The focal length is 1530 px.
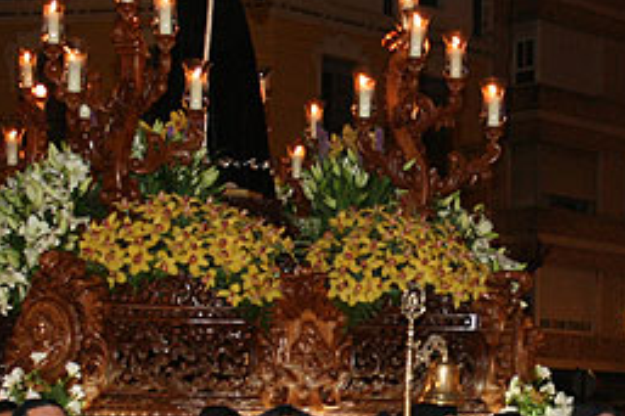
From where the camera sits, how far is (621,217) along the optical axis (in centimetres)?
3689

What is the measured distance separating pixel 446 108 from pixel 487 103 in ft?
0.84

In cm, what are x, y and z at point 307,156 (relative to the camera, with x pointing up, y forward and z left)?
(37, 1131, 3)

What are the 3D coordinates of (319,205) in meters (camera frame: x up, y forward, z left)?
(0.01, 9.46, -0.05)

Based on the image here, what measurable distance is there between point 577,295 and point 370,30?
827cm

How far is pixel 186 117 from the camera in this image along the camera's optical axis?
943 centimetres

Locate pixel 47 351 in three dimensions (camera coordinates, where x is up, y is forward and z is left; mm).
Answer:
(-774, 8321, 1423)

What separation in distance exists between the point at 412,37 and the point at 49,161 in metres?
2.30

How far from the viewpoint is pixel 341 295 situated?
8559 millimetres

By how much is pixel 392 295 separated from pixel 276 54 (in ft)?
74.3

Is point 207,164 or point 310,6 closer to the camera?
point 207,164

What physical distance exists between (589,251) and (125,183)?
27959 millimetres

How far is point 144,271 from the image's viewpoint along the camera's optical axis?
8537mm

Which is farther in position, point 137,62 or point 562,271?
point 562,271

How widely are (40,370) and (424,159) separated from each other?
2.71 m

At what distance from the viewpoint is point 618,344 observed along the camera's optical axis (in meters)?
36.1

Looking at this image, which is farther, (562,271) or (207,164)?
(562,271)

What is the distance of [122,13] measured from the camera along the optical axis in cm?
906

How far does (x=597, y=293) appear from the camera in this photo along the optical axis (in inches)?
1427

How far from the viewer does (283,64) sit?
31191 mm

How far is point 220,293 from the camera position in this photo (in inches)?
336
